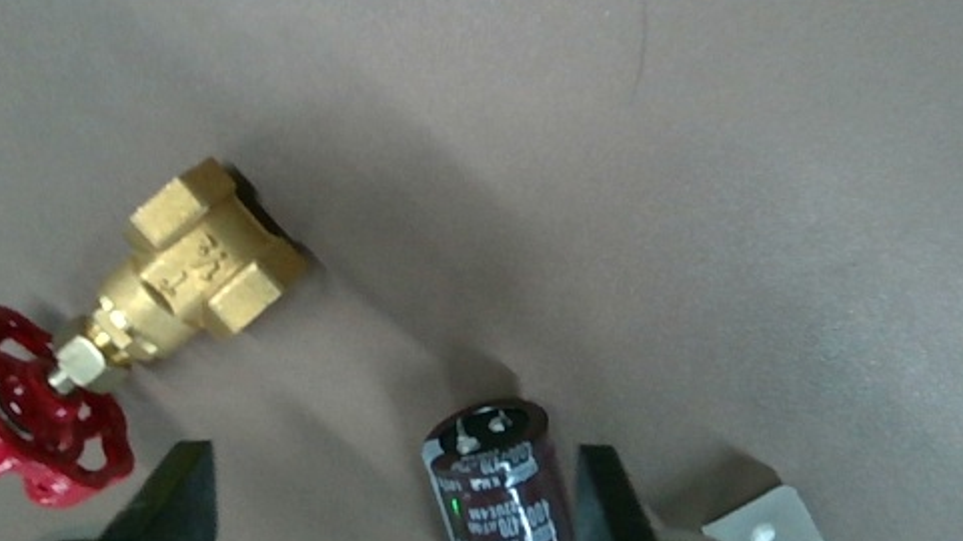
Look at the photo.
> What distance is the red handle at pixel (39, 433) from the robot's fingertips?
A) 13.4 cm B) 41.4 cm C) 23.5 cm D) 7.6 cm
D
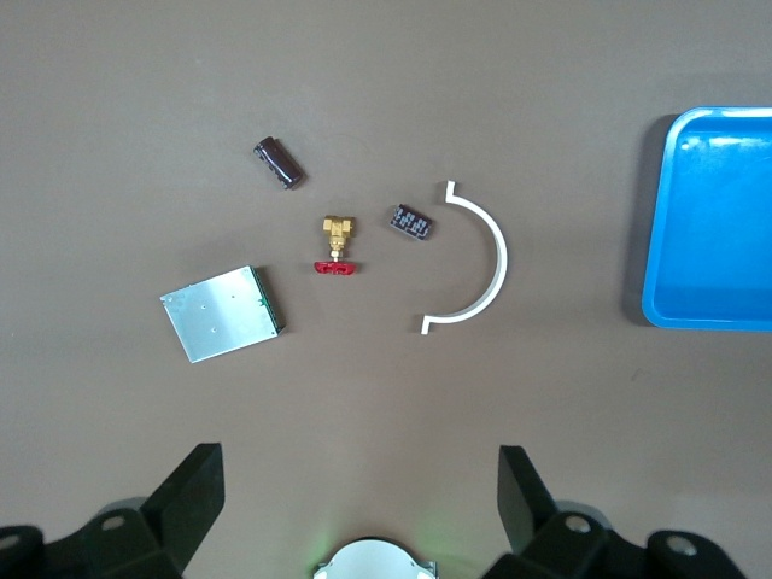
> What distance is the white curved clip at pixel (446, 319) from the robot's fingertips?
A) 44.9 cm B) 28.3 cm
A
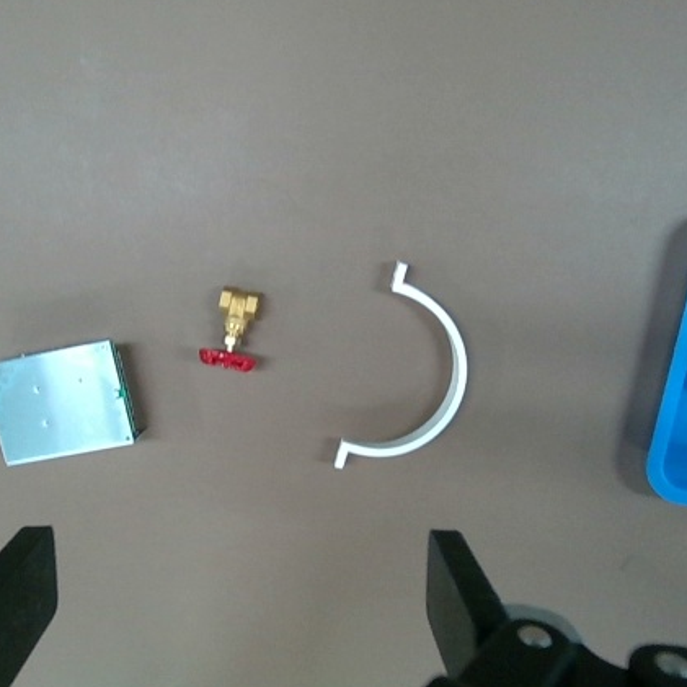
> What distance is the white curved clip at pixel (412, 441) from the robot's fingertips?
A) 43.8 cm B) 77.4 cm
A
